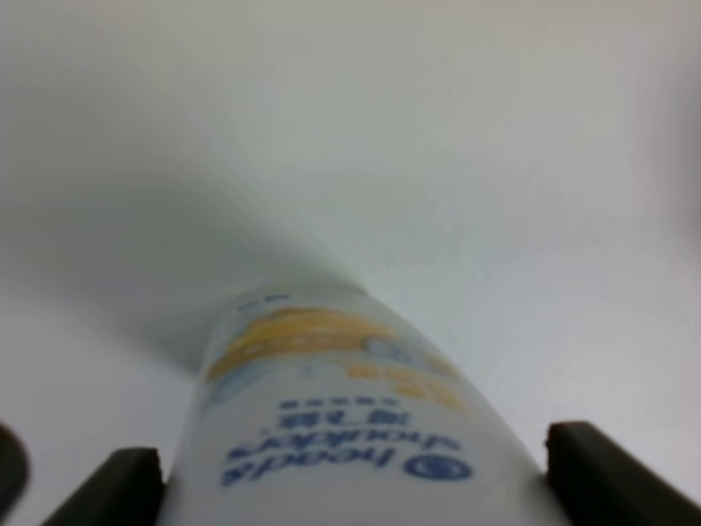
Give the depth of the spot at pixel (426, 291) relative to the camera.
8in
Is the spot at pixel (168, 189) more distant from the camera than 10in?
no
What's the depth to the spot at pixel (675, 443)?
10in
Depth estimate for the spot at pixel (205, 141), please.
8in
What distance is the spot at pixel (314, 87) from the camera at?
8in
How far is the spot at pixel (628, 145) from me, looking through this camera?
8in
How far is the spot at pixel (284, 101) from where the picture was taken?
8in
